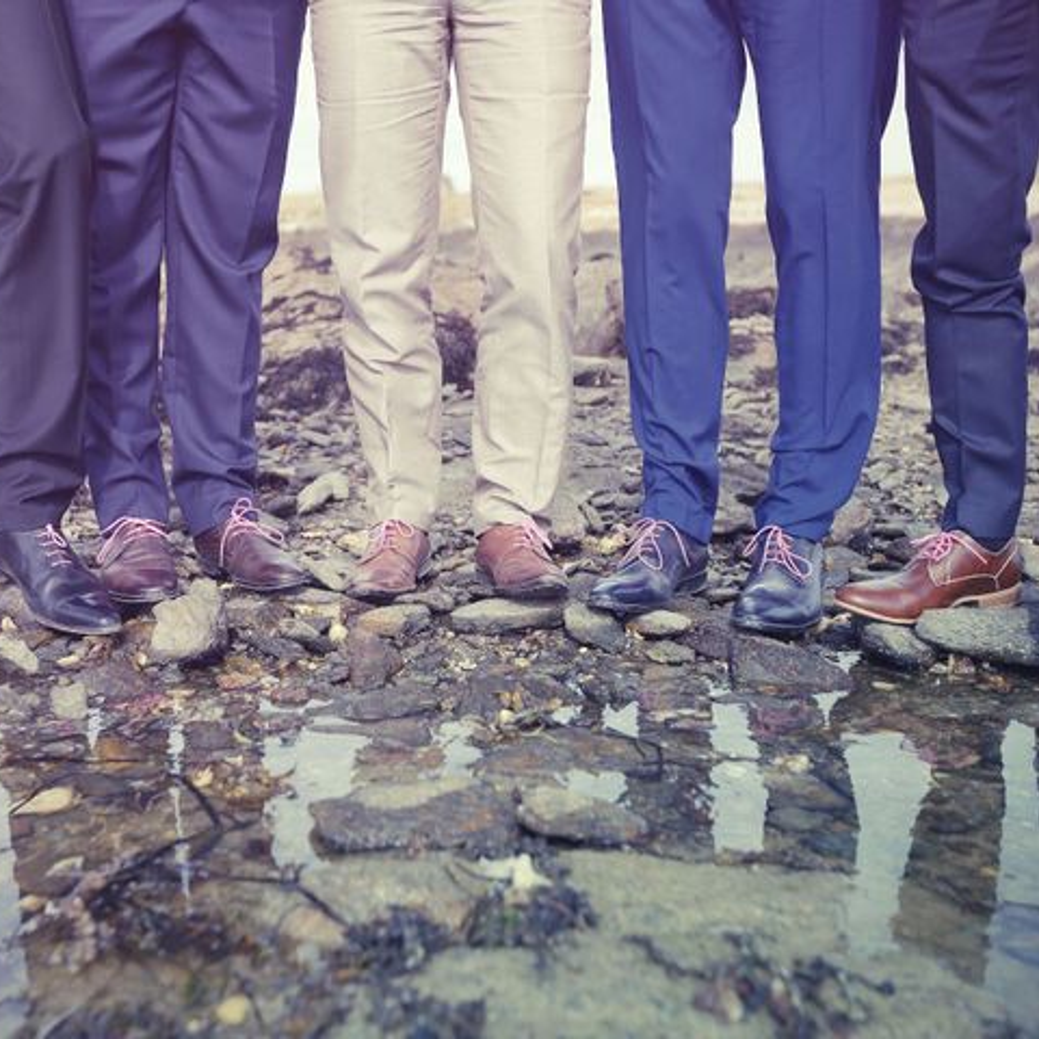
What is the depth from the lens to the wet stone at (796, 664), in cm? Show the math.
Edges: (727, 658), (849, 679)
True size across the view ≈ 24.3 cm
Apparent size = √((849 - 727)² + (679 - 658)²) = 124 px
Focal length ≈ 1260 px
Distance = focal length × true size / apparent size = 1260 × 24.3 / 124 = 246.9 cm
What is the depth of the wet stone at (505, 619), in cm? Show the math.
Edges: (449, 616), (562, 616)
True size across the view ≈ 24.2 cm
Apparent size = 562 - 449 = 113 px
Distance = focal length × true size / apparent size = 1260 × 24.2 / 113 = 269.8 cm
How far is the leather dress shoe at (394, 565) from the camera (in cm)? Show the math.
Edges: (407, 523), (372, 600)
True size across the view ≈ 19.4 cm
Apparent size = √((407 - 372)² + (600 - 523)²) = 85 px
Distance = focal length × true size / apparent size = 1260 × 19.4 / 85 = 287.6 cm
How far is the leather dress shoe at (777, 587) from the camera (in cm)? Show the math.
Edges: (777, 526), (777, 635)
True size across the view ≈ 23.0 cm
Apparent size = 635 - 526 = 109 px
Distance = focal length × true size / apparent size = 1260 × 23.0 / 109 = 265.9 cm
